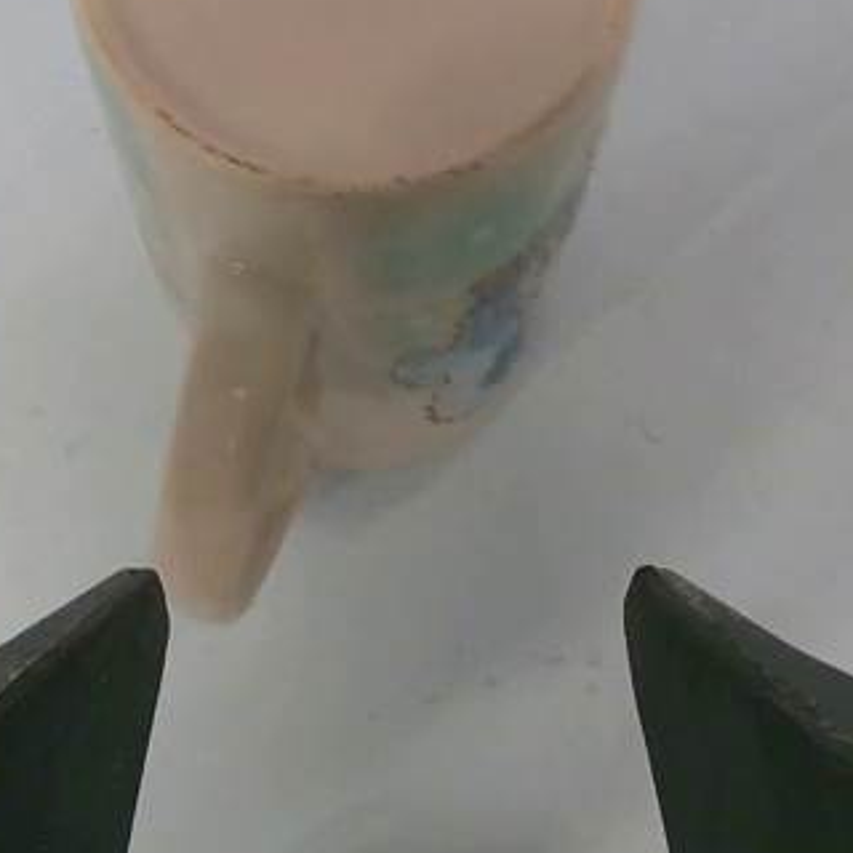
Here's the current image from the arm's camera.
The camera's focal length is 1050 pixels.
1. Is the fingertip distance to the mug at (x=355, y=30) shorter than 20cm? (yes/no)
Yes.
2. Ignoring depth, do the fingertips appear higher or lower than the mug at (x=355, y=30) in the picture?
Lower.
